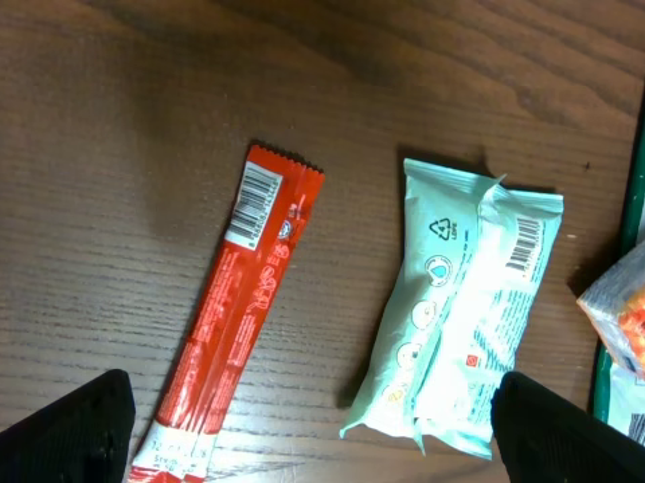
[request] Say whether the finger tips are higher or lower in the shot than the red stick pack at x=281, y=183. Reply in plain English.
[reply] In the shot, the finger tips appear lower than the red stick pack at x=281, y=183.
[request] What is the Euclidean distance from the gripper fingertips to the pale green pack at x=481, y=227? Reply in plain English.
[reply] My estimate: 12.0 centimetres.
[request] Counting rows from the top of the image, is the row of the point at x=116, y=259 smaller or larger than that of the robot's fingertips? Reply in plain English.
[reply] The row number is smaller for the point at x=116, y=259.
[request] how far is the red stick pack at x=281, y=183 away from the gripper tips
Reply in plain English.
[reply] About 10.3 centimetres from the red stick pack at x=281, y=183.
